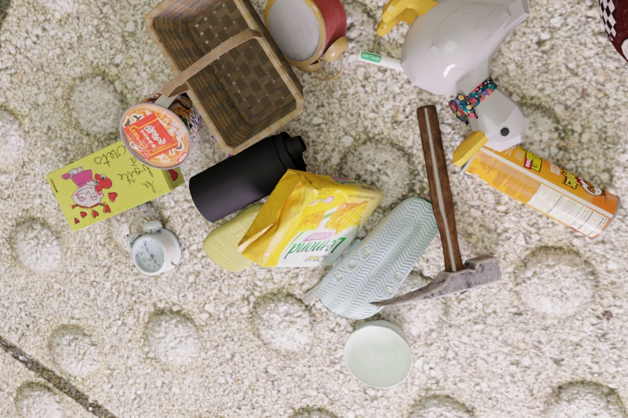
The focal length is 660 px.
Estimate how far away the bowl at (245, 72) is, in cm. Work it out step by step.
Edges: (246, 29), (246, 116)
Physical span across the view ≈ 14.2 cm
Span in the image = 116 - 29 = 87 px
Distance from the camera = focal length * physical span / span in the image = 660 * 14.2 / 87 = 107.7 cm
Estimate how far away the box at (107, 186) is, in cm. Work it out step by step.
Edges: (65, 217), (180, 168)
Physical span across the view ≈ 22.6 cm
Span in the image = sqrt((180 - 65)^2 + (217 - 168)^2) = 125 px
Distance from the camera = focal length * physical span / span in the image = 660 * 22.6 / 125 = 119.3 cm
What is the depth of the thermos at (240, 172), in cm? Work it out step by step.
Edges: (194, 204), (306, 146)
Physical span across the view ≈ 20.4 cm
Span in the image = sqrt((306 - 194)^2 + (204 - 146)^2) = 126 px
Distance from the camera = focal length * physical span / span in the image = 660 * 20.4 / 126 = 106.9 cm
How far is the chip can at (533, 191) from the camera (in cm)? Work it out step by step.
Edges: (477, 151), (610, 220)
Physical span across the view ≈ 22.5 cm
Span in the image = sqrt((610 - 477)^2 + (220 - 151)^2) = 150 px
Distance from the camera = focal length * physical span / span in the image = 660 * 22.5 / 150 = 99.0 cm
